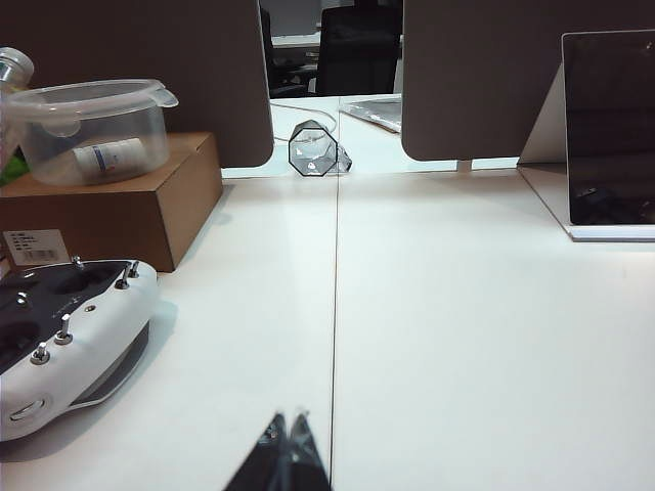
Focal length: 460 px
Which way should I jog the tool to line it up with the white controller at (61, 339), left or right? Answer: left
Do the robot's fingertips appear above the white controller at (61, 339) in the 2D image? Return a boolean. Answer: False
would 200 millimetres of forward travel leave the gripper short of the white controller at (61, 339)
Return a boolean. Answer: False
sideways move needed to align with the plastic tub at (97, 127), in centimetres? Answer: 22.4 to the left
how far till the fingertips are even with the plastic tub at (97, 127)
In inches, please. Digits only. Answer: 15.1
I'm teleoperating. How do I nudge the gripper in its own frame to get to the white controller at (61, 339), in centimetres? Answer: 16.3 to the left / 11.2 down / 16.0 forward
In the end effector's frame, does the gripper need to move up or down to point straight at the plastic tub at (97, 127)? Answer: down
